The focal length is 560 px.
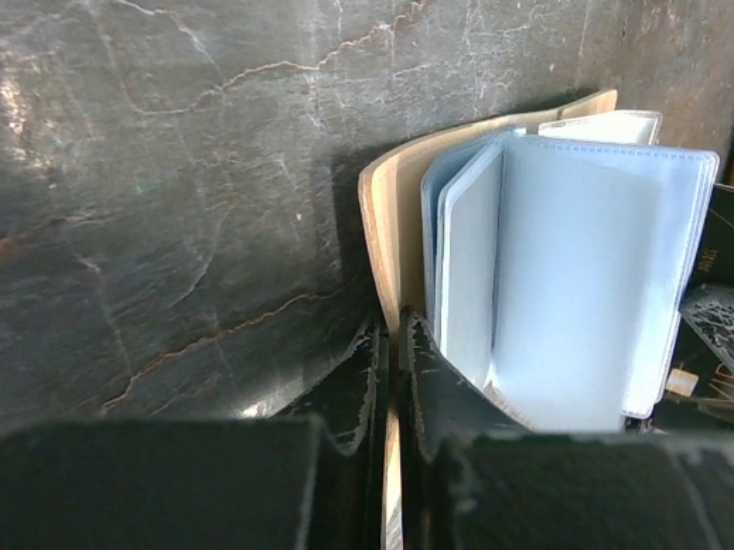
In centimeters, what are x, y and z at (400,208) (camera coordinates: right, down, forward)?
(0.8, -1.6, 13.1)

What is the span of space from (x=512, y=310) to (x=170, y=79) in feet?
0.405

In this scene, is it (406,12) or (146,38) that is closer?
(146,38)

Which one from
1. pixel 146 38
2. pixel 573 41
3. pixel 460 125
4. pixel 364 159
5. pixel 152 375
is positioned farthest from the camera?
pixel 573 41

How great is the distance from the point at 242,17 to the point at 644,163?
0.336 ft

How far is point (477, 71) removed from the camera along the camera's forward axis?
0.152 metres

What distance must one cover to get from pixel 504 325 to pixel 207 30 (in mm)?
127

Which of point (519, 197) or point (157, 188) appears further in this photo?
point (519, 197)

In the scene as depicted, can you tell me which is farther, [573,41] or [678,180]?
[573,41]

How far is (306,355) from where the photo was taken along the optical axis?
137mm

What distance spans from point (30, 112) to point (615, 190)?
13.0cm

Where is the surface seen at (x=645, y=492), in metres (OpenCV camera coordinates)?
(0.016, 0.012, 0.031)

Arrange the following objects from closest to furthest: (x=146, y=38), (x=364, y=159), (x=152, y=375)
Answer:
(x=146, y=38) < (x=152, y=375) < (x=364, y=159)

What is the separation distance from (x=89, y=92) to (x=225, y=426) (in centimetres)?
6.7

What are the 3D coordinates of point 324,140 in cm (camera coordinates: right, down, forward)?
(-0.9, -2.9, 11.9)

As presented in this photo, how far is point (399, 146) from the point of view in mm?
137

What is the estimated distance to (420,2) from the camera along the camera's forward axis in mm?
127

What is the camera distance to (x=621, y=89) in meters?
0.240

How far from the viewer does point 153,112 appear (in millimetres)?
90

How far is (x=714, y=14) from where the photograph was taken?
0.322m

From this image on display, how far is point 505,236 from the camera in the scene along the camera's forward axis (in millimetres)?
169

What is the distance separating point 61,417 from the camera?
0.314 feet
